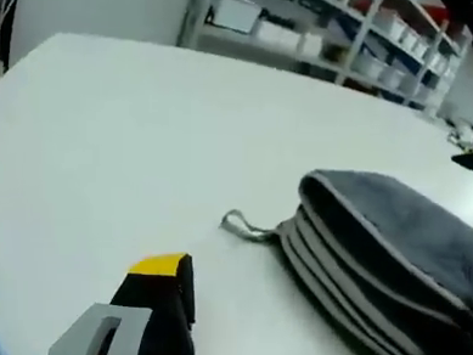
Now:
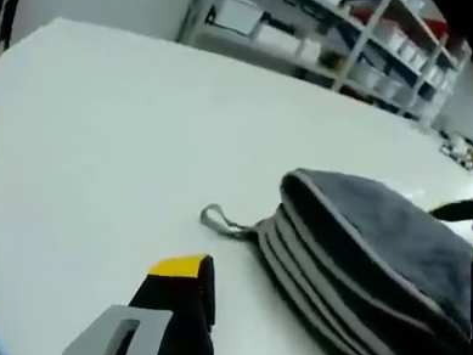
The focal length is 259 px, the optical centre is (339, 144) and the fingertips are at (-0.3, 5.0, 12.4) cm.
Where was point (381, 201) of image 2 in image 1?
[396, 197]
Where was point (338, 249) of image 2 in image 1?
[359, 247]
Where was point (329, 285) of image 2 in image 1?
[352, 283]
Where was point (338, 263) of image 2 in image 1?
[359, 260]
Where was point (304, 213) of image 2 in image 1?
[323, 213]
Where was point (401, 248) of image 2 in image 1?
[418, 243]
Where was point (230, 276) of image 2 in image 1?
[253, 278]
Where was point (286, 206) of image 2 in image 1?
[305, 207]
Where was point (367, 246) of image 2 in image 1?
[387, 243]
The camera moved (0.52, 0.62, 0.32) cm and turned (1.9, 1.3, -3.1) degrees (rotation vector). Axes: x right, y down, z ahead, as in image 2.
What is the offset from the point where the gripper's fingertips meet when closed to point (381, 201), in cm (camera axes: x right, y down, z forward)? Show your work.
Match in image 1: (396, 197)
Lens distortion: small
Without the rotation = (396, 197) rotated by (-1.9, -1.3, 3.1) degrees = (387, 209)
Disparity in y = 209 − 201 = 8 px, too small to triangulate
Estimated depth ≈ 19.5 cm
Right of the camera ≈ 3.3 cm
Down from the camera ≈ 4.4 cm
Offset = (right, down, depth) − fingertips = (3.3, 4.4, 19.5) − (-0.3, 5.0, 12.4) = (3.6, -0.6, 7.1) cm
Would the fingertips close on that exact spot? no
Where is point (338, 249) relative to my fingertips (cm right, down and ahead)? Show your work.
Match in image 1: (359, 247)
Lens distortion: too large to triangulate
Estimated depth ≈ 13.7 cm
Right of the camera ≈ 0.0 cm
Down from the camera ≈ 5.9 cm
Offset = (right, down, depth) − fingertips = (0.0, 5.9, 13.7) − (-0.3, 5.0, 12.4) = (0.3, 0.9, 1.3) cm
Would the fingertips close on that exact spot? maybe
